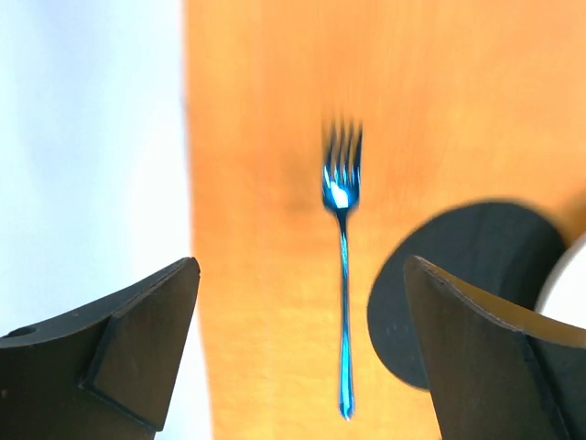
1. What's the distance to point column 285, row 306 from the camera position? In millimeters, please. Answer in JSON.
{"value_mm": 247}
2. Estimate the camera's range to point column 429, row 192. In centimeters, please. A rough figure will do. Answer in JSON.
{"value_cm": 23}
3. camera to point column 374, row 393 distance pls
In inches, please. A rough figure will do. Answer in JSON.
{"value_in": 10}
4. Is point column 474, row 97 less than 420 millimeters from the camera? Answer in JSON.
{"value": true}
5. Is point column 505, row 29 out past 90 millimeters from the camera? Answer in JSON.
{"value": true}
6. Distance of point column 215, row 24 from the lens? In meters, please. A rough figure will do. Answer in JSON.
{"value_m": 0.20}
